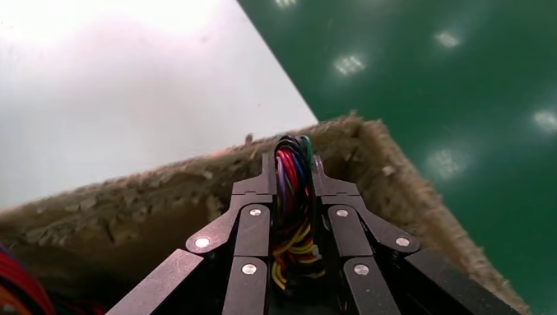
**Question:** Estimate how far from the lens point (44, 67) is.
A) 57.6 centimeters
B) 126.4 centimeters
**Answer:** A) 57.6 centimeters

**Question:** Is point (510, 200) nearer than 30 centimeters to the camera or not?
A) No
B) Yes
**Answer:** A) No

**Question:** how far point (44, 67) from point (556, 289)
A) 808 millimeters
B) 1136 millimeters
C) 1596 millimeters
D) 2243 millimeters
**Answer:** A) 808 millimeters

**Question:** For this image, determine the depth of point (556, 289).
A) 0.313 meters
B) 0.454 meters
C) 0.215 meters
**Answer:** B) 0.454 meters

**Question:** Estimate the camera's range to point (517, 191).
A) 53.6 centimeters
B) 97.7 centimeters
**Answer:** A) 53.6 centimeters

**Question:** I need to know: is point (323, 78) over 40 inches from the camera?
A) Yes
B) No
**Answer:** B) No

